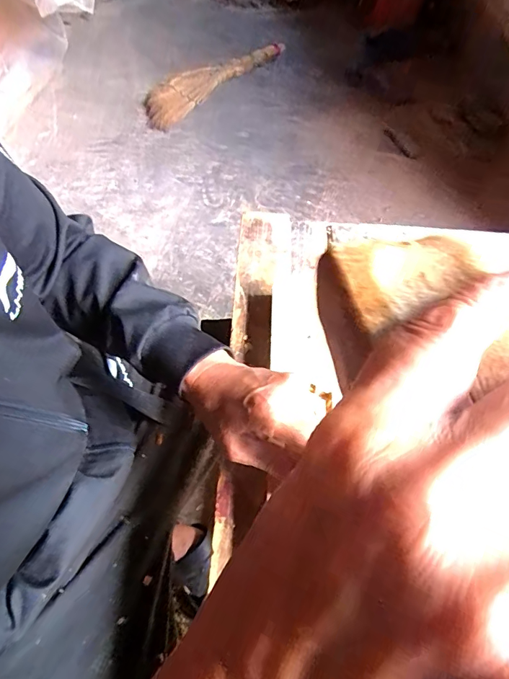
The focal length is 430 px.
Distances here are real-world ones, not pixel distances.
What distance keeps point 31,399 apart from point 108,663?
279 mm

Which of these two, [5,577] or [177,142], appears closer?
[5,577]

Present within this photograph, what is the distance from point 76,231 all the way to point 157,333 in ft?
0.439

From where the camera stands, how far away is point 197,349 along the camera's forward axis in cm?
39.1

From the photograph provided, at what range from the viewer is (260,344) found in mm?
496

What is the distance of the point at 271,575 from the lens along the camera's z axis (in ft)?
0.352

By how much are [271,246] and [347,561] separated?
51.6 cm

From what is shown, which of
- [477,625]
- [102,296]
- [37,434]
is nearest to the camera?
[477,625]

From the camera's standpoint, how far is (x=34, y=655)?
0.396 metres

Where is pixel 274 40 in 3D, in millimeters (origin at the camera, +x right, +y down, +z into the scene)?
(84, -1270, 1819)

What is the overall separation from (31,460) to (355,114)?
5.592 feet

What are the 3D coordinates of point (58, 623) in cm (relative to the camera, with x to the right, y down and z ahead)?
(-18.9, 27.3, 41.2)

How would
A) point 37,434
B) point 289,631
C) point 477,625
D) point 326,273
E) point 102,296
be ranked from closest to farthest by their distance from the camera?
point 477,625
point 289,631
point 326,273
point 37,434
point 102,296

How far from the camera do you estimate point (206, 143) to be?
147.4cm

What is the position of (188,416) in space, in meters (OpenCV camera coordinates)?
(-0.085, 0.100, 0.550)

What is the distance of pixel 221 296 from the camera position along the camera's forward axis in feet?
3.726

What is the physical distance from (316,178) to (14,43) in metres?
1.174

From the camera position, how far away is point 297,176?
1.425 metres

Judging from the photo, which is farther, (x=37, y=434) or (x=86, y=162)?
(x=86, y=162)

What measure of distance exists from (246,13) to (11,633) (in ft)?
7.947

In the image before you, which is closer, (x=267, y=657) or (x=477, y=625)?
(x=477, y=625)

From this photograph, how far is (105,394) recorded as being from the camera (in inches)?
19.29

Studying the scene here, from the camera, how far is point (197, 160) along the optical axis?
1.420 m
